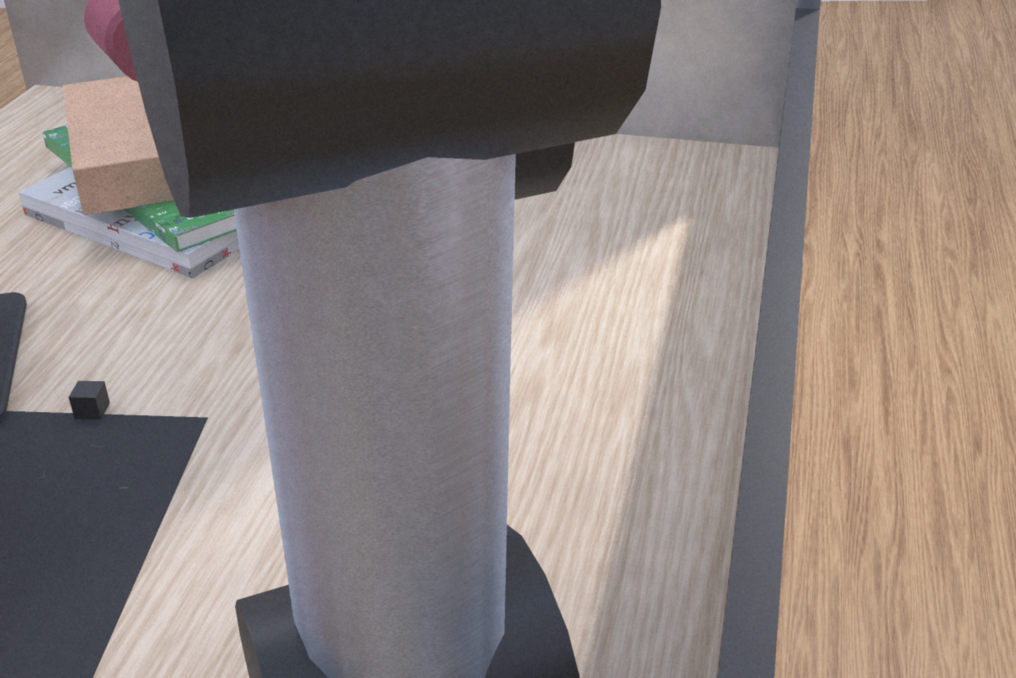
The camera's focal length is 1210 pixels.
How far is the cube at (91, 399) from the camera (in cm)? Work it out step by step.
True size ~ 2.4 cm
Edge pixels: (69, 399), (109, 400)
Size in the image = sqrt((109 - 69)**2 + (400 - 399)**2) = 40 px
Depth = focal length * true size / size in the image = 1210 * 2.4 / 40 = 72.6 cm
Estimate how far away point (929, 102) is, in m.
3.039
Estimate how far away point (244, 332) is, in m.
0.871
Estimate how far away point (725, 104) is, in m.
1.096
